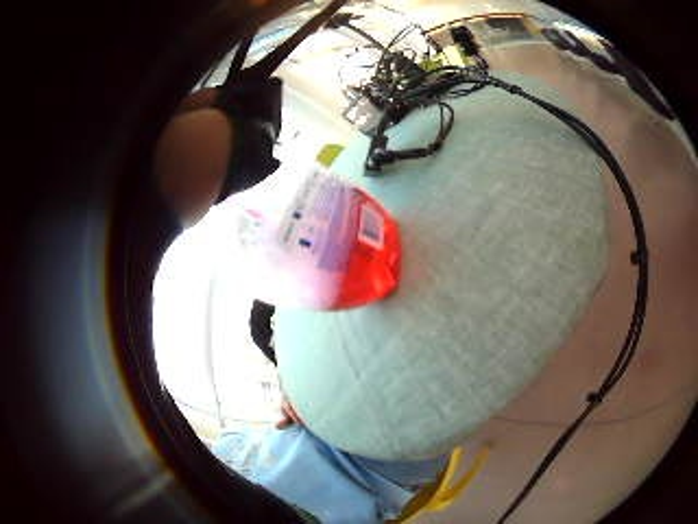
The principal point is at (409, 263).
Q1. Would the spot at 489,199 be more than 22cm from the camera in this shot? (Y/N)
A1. N

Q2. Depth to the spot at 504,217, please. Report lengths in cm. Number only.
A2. 8.0

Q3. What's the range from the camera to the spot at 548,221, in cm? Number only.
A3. 6.2

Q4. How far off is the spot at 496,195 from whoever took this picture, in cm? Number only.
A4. 8.8

